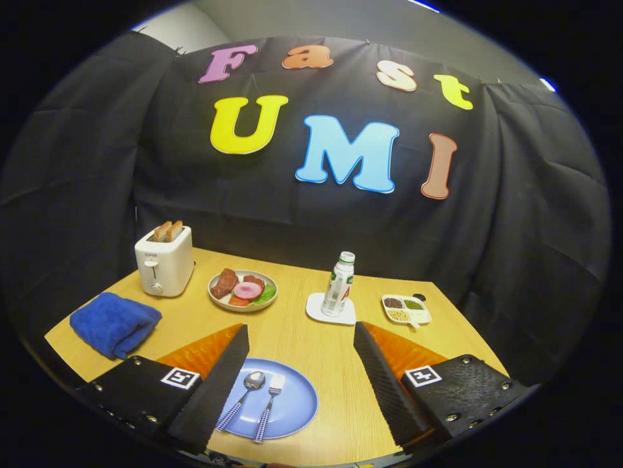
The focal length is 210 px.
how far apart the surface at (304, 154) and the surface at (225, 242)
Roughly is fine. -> 0.52 m
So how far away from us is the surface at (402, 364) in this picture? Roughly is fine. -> 0.08 m
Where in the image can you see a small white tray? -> (407, 309)
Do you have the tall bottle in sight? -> yes
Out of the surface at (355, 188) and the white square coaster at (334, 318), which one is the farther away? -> the surface at (355, 188)
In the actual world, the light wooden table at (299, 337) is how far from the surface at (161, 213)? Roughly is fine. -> 0.89 m
